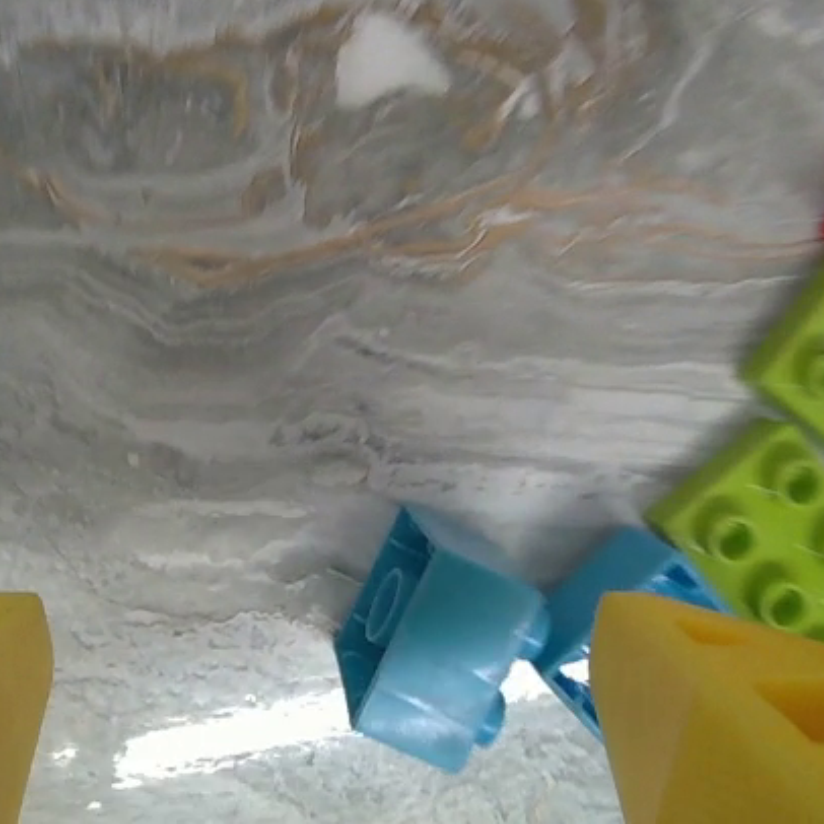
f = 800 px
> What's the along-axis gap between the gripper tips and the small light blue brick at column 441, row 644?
0.02 m
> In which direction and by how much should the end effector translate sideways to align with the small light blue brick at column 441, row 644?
Right 0.02 m
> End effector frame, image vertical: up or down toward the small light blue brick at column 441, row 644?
Down
